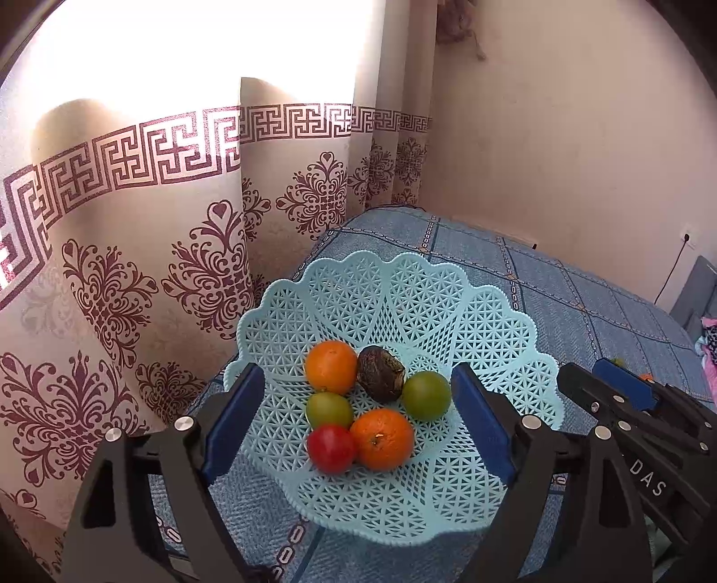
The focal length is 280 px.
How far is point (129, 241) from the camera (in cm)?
17.4
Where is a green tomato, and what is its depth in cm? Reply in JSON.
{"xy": [426, 391], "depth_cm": 16.1}
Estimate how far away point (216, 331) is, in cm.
23.8
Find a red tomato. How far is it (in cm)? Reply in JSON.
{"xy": [330, 446], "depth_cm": 12.7}
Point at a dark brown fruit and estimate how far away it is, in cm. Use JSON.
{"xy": [382, 373], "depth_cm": 16.9}
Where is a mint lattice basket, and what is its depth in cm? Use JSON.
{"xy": [421, 310], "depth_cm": 24.0}
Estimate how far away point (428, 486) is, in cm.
13.1
